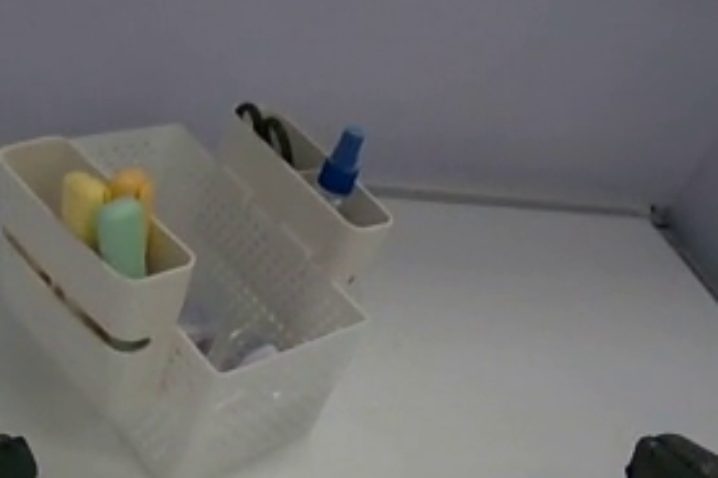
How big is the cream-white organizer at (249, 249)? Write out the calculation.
True size ≈ 18.9 cm
Edge pixels: (17, 317), (347, 295)
Size in the image = √((347 - 17)² + (317 - 295)²) = 331 px
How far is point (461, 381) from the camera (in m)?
0.76
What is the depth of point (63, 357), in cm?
54.9
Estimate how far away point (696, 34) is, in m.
0.97
